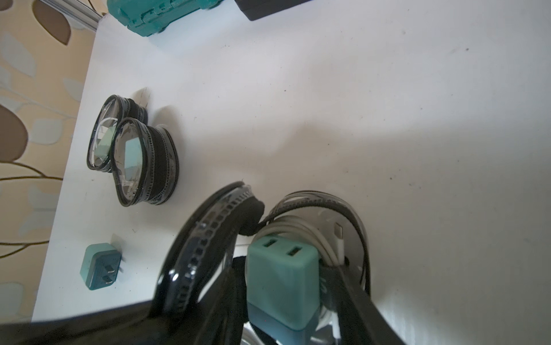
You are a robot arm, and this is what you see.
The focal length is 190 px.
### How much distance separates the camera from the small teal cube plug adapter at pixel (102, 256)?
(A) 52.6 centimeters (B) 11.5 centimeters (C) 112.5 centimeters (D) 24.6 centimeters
D

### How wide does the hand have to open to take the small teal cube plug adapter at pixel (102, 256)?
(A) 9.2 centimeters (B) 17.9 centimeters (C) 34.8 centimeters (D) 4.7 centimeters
D

